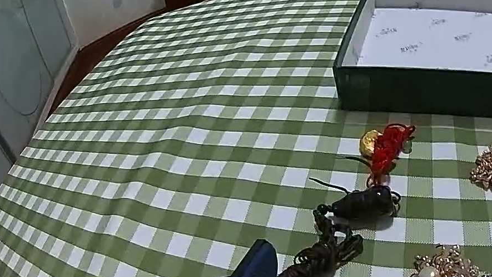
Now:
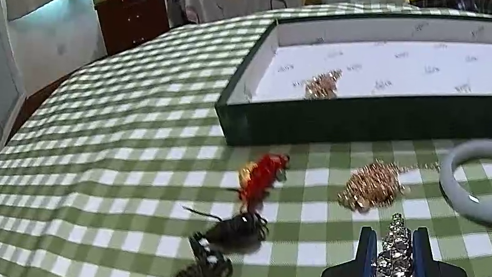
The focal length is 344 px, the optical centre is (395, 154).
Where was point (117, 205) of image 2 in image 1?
[211, 168]
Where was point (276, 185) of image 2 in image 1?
[401, 156]
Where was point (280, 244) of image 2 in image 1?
[414, 221]
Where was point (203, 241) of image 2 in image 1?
[329, 214]
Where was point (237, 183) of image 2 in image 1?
[357, 151]
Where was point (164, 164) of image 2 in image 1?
[266, 124]
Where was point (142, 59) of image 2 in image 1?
[220, 12]
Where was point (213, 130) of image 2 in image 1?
[320, 91]
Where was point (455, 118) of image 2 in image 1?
out of view
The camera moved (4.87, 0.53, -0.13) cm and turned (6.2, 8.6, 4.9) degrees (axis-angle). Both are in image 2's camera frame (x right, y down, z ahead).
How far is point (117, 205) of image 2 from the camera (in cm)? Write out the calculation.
Same point in image 1: (211, 168)
Lens distortion: too large to triangulate
Depth ≈ 17.9 cm
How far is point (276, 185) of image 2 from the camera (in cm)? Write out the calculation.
Same point in image 1: (401, 156)
Lens distortion: too large to triangulate
Depth ≈ 20.6 cm
